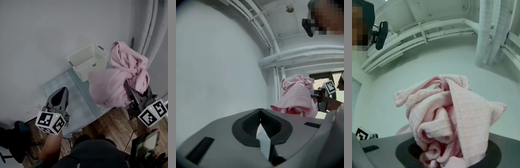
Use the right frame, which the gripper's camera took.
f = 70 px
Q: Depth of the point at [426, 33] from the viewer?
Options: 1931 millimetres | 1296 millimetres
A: 1296 millimetres
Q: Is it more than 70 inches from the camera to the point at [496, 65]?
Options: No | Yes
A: No
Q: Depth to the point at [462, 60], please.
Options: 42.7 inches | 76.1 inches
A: 42.7 inches
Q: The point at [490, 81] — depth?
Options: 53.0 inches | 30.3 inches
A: 30.3 inches
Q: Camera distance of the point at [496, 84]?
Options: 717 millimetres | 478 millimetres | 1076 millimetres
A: 717 millimetres
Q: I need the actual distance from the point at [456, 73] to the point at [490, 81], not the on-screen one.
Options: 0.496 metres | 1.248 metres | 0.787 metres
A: 0.496 metres
